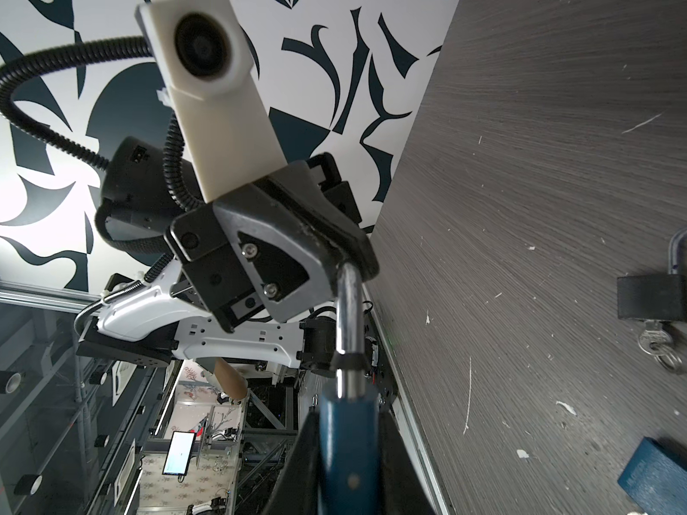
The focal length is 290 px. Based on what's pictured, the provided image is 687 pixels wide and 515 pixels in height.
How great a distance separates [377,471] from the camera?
0.07m

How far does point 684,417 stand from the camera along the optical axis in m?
0.17

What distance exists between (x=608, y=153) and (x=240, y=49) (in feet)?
0.94

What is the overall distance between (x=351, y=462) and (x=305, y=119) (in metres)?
0.67

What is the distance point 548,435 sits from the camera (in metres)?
0.23

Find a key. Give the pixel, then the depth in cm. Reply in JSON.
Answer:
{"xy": [651, 348], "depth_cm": 18.2}

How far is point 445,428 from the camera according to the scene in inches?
13.62

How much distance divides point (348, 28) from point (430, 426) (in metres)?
0.67

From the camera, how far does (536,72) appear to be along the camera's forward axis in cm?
32.5

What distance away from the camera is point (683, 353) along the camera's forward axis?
17.3cm

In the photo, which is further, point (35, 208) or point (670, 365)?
point (35, 208)

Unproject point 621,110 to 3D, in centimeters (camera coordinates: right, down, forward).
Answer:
(22.8, -11.3, 23.4)

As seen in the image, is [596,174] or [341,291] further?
[596,174]

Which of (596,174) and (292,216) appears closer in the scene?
(292,216)

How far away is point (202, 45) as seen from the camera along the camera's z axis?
121mm

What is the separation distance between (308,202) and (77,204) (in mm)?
762

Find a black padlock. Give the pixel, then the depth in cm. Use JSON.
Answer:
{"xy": [650, 296], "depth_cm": 18.4}

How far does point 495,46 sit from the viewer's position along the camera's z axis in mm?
401

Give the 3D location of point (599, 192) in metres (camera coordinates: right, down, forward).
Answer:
(0.213, -0.051, 0.237)
